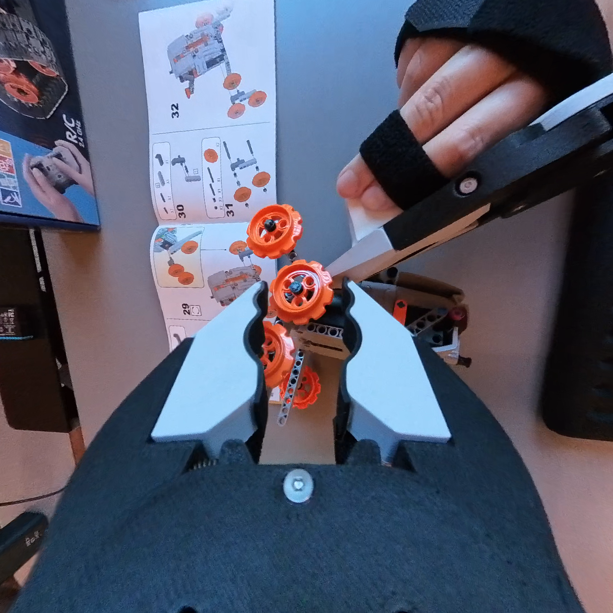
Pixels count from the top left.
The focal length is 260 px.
> which one is more distant point (499, 22) or point (122, 386)
point (122, 386)
> which one is more distant point (460, 135) or point (379, 30)
point (379, 30)
> How far off is point (387, 361) from whoever took this picture?
~3 inches
> How far does the camera sit from point (465, 202)?
~4 inches
> Point (543, 172) is how far from the camera?
~4 inches
